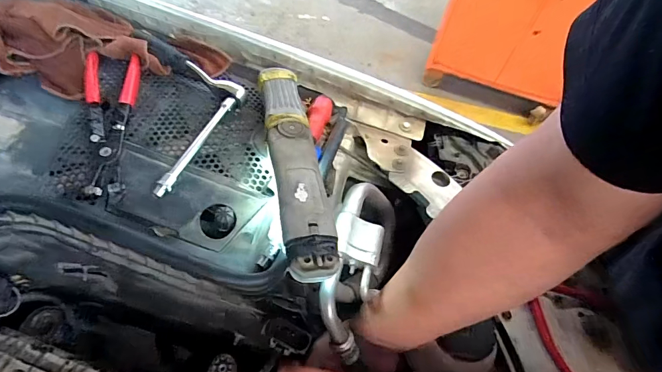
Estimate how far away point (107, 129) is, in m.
0.435
